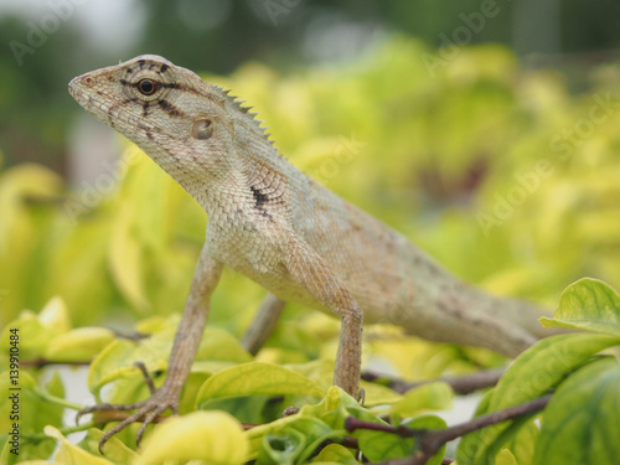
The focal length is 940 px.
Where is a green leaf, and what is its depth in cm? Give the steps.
Position in the image: (257, 382)
Opposite edges: (202, 385), (323, 388)
Apparent size = √((323 − 202)² + (388 − 385)²) = 121 px
Real size ≈ 1.8 cm
Distance from the camera = focal length × real size / apparent size = 940 × 1.8 / 121 = 14.0 cm
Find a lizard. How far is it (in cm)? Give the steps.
Position in the image: (280, 233)
Opposite edges: (72, 88), (511, 356)
Apparent size = √((511 − 72)² + (356 − 88)²) = 514 px
Real size ≈ 8.5 cm
Distance from the camera = focal length × real size / apparent size = 940 × 8.5 / 514 = 15.5 cm
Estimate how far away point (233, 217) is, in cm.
15.3
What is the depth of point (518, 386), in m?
0.12
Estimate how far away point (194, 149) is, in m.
0.15
